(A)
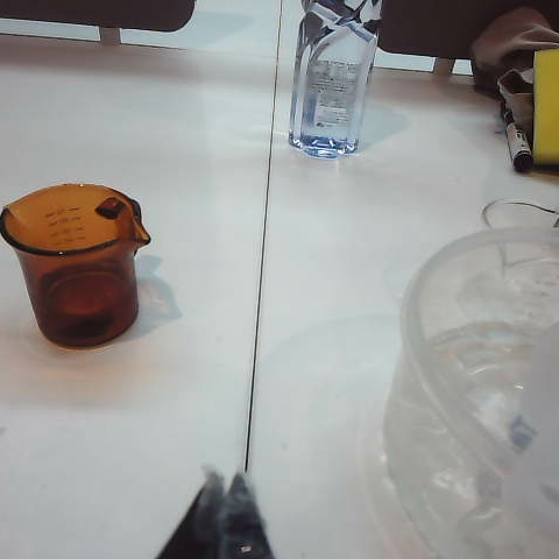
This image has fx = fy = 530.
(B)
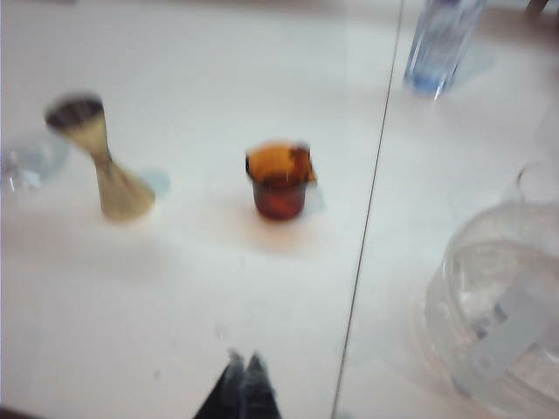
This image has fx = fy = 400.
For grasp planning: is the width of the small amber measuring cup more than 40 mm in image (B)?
yes
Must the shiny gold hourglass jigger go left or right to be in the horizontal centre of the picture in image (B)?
right
